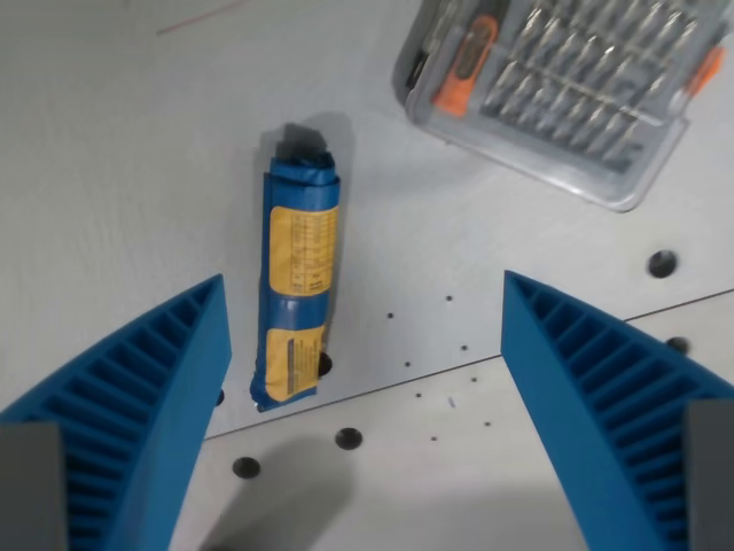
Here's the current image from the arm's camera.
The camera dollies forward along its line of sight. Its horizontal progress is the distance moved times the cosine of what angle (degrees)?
about 64 deg
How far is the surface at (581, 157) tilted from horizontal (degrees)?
about 2 deg
